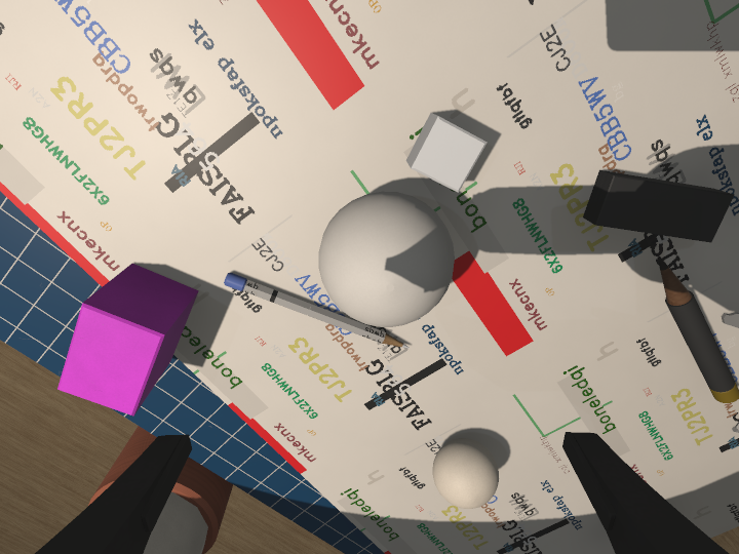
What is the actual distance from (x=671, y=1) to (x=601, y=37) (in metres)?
0.033

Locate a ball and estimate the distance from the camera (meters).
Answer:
[386,259], 0.191 meters

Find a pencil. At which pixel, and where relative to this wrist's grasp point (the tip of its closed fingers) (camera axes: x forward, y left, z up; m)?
(309,310), offset (0.167, 0.036, 0.015)

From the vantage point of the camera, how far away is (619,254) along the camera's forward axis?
26.1cm

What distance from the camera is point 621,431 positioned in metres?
0.314

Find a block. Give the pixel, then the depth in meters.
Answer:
(444, 152), 0.211 meters

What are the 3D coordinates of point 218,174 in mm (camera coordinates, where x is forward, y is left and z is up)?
(239, 80, 54)

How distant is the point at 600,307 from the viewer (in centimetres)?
27.5

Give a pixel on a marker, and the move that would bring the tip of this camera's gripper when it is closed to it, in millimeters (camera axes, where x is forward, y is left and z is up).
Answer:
(698,337), offset (172, -194, -1)

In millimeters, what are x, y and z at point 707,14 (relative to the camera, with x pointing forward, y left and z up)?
(213, -160, 124)

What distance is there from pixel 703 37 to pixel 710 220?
0.090 m

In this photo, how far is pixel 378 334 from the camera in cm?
27.1

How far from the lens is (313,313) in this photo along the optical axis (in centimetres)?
26.4

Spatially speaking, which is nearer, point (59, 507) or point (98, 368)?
point (98, 368)

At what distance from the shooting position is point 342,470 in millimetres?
324

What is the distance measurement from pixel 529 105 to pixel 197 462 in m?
0.312

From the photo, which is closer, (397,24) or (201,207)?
(397,24)

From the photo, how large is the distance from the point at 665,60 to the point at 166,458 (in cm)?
26.8

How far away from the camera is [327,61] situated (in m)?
0.218

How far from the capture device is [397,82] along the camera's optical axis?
8.76 inches
